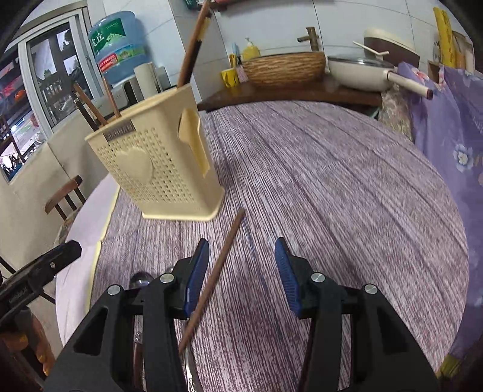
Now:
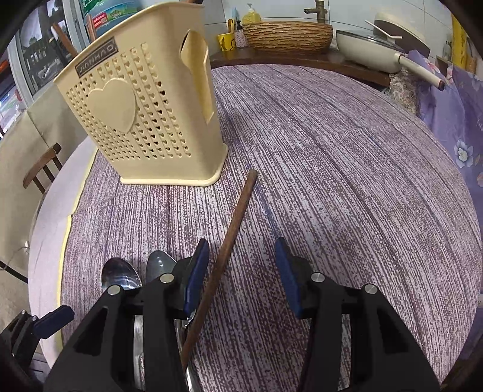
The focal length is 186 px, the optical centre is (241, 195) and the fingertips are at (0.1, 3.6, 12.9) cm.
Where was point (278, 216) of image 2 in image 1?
[257, 242]
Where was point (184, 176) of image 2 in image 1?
[191, 214]
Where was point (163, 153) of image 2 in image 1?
[175, 198]
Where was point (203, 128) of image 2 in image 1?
[201, 180]
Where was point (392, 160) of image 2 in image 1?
[365, 186]
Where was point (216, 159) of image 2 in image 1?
[214, 200]
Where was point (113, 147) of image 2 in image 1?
[137, 191]
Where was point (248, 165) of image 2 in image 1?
[239, 204]
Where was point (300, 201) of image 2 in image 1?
[275, 230]
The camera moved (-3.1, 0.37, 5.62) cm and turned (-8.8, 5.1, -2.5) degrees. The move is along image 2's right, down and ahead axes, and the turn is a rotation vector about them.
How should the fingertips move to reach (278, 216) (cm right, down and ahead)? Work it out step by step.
Match in image 1: (257, 242)
Lens distortion: small
Corrected for the turn = (257, 242) rotated by (8.8, -5.1, 2.5) degrees = (239, 213)
Parallax in x = 239 − 278 = -39 px
Pixels from centre = 239 − 241 = -2 px
Depth = (focal length × move right − pixels from centre × move ahead) ÷ parallax = (186 × (-3.1) − (-2) × 5.62) ÷ (-39) = (-576.6 − (-11.24)) ÷ (-39) = -565.36 ÷ (-39) = 14.5 cm
Right of the camera = (x − centre x) × depth ÷ focal length = (278 − 241) × 14.5 ÷ 186 = 2.9 cm
Down from the camera = (y − centre y) × depth ÷ focal length = (216 − 195) × 14.5 ÷ 186 = 1.6 cm
From the fingertips = (right, down, depth) − fingertips = (2.9, 1.6, 14.5) − (0.1, 3.6, 12.9) = (2.8, -2.0, 1.6) cm
Between the fingers? no
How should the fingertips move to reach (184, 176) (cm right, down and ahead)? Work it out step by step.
Match in image 1: (191, 214)
Lens distortion: small
Corrected for the turn = (191, 214) rotated by (8.8, -5.1, 2.5) degrees = (173, 183)
Parallax in x = 173 − 184 = -11 px
Pixels from centre = 173 − 241 = -68 px
Depth = (focal length × move right − pixels from centre × move ahead) ÷ parallax = (186 × (-3.1) − (-68) × 5.62) ÷ (-11) = (-576.6 − (-382.16)) ÷ (-11) = -194.44 ÷ (-11) = 17.7 cm
Right of the camera ≈ -5.6 cm
Down from the camera ≈ -1.9 cm
From the fingertips = (right, down, depth) − fingertips = (-5.6, -1.9, 17.7) − (0.1, 3.6, 12.9) = (-5.7, -5.5, 4.8) cm
Between the fingers? no
